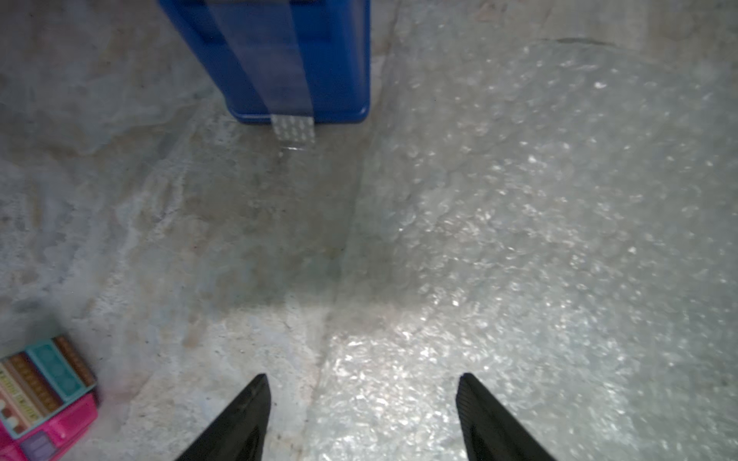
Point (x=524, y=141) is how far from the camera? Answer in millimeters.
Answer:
131 mm
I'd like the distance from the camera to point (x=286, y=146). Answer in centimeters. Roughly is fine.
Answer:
13 cm
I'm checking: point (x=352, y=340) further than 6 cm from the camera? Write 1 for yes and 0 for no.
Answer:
1
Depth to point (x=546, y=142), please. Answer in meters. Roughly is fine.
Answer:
0.13 m
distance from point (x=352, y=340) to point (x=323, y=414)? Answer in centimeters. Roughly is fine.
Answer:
4 cm
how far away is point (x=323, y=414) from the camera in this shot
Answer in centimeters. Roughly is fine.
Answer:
14 cm
